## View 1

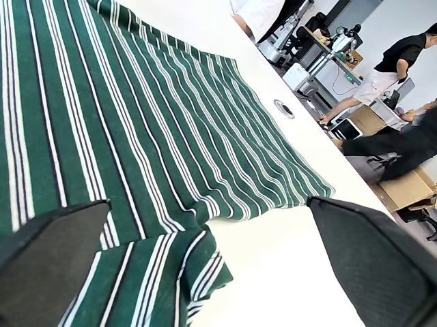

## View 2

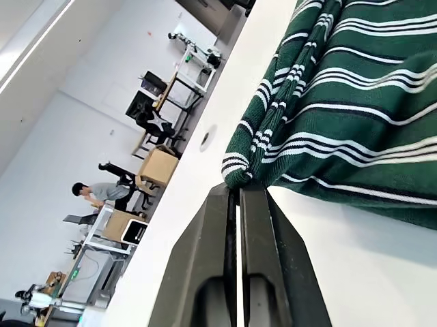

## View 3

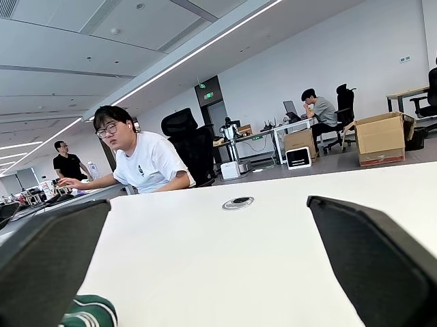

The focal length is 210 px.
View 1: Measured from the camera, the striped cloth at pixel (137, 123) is 196 mm away.
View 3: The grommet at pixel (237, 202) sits 423 mm from the camera.
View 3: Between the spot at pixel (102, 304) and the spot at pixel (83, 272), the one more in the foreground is the spot at pixel (83, 272).
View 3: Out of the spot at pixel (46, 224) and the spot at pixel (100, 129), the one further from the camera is the spot at pixel (100, 129).
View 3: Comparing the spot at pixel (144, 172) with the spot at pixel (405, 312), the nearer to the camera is the spot at pixel (405, 312).
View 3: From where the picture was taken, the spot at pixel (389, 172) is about 368 mm away.
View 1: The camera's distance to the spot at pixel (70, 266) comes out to 70 mm.
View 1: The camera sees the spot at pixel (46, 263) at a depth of 62 mm.
